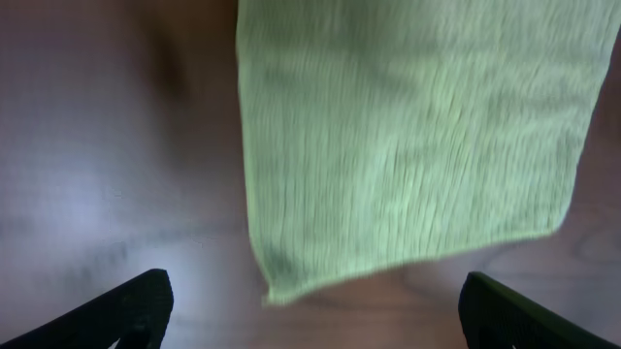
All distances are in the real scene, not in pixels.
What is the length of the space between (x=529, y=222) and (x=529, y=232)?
0.037ft

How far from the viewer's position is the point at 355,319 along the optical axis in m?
0.245

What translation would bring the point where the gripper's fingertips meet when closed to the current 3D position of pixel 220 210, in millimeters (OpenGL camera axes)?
(-51, 14, -83)

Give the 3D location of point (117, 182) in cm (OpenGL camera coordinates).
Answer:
(-9.6, -0.4, -15.4)

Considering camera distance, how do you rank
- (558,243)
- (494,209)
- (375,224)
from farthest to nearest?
(558,243), (494,209), (375,224)

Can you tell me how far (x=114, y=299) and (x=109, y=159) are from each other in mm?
100

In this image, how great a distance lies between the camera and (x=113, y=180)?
0.153 meters

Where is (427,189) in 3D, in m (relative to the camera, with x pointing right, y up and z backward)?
(0.084, -0.010, -0.229)

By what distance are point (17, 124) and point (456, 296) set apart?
324 millimetres

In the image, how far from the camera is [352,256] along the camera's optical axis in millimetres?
223

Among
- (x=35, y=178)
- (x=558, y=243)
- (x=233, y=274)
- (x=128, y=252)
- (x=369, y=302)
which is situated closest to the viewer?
(x=35, y=178)

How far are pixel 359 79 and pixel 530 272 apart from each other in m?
0.283

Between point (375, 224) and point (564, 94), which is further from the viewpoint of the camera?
point (564, 94)

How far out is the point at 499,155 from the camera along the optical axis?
24.8cm

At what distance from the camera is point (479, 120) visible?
0.749 ft

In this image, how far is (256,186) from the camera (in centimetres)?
18.1

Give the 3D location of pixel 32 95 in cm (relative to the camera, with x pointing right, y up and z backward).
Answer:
(-11.8, 3.4, -13.2)

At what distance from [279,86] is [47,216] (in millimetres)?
129

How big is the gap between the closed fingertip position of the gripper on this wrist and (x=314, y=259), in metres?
0.119

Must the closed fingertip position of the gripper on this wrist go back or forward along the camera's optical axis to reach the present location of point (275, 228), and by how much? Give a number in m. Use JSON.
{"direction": "forward", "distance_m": 0.099}

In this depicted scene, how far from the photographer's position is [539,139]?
10.24 inches

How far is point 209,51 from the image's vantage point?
0.152m

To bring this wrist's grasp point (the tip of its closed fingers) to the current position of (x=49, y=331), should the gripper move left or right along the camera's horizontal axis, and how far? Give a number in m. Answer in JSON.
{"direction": "left", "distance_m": 0.049}

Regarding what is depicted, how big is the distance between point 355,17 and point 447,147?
112 millimetres

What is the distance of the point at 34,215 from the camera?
145 millimetres

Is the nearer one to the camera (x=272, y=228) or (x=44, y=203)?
(x=44, y=203)

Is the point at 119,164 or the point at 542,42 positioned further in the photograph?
the point at 542,42
